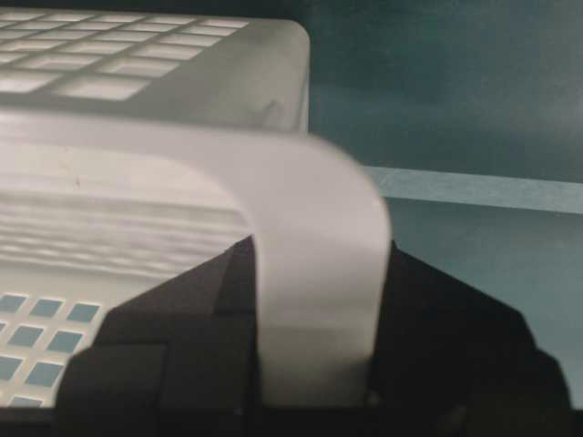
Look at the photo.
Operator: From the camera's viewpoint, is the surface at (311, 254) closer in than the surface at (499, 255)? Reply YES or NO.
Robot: YES
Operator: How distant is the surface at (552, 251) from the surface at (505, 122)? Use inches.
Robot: 2.0
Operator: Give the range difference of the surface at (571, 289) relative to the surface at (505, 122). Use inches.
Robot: 1.1
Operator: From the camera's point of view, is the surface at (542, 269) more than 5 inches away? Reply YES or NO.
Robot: YES
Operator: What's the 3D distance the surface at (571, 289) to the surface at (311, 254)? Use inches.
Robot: 6.0
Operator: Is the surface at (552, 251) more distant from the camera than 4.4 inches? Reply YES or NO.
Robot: YES
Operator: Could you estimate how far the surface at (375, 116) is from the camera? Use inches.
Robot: 7.2
